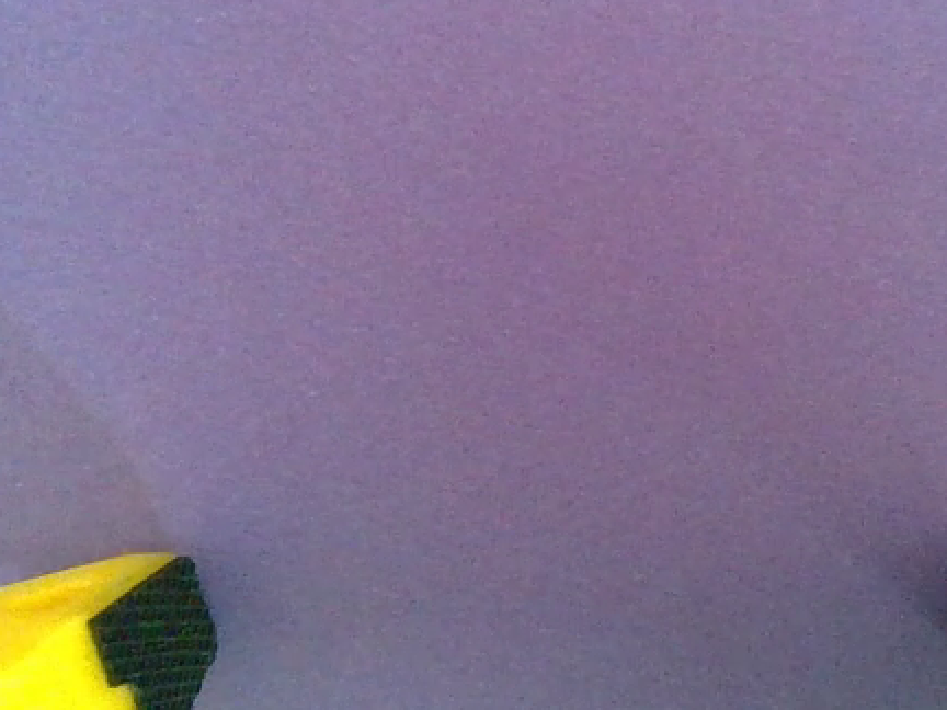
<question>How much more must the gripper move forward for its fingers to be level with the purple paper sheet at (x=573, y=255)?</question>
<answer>Roughly 0.011 meters.</answer>
